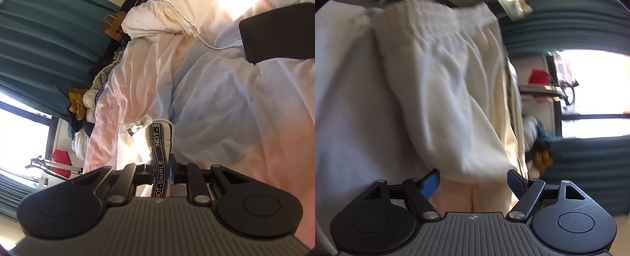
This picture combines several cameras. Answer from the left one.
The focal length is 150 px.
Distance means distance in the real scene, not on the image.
Length of the straight line joining the spot at pixel (249, 156) and the spot at pixel (98, 24)? No need to be exact.
Answer:
around 1762 mm
Distance of the bed sheet @ (226, 102) from the lens? No need to be exact.
Answer:
around 182 mm
whats closer to the camera the spot at pixel (158, 203) or the spot at pixel (178, 31)
Answer:
the spot at pixel (158, 203)
